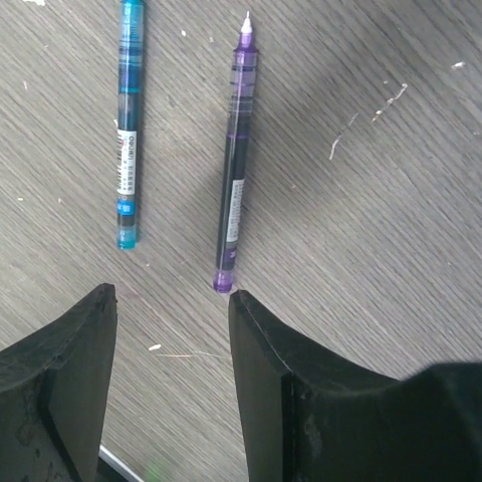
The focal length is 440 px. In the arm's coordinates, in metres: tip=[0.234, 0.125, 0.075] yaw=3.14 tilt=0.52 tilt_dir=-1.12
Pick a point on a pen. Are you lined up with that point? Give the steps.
Pen: at (245, 55)
Going straight down, the gripper lands at: (207, 228)
Offset right in the image ≈ 0.015 m
Offset up in the image ≈ 0.077 m
Image right, in the arm's axes = (cos(yaw), sin(yaw)) = (cos(3.14), sin(3.14)) = (-1.000, 0.002)
Image up, in the arm's axes = (-sin(yaw), cos(yaw)) = (-0.002, -1.000)
Move = offset right * image right + offset up * image up = 0.015 * (-1.000, 0.002) + 0.077 * (-0.002, -1.000) = (-0.015, -0.077) m
Goal = tip + move = (0.234, 0.125) + (-0.015, -0.077) = (0.219, 0.048) m
Length of the move = sqrt((-0.015)^2 + (-0.077)^2) = 0.078 m
Lined up (within 0.02 m)? 0.078 >= 0.02, so no
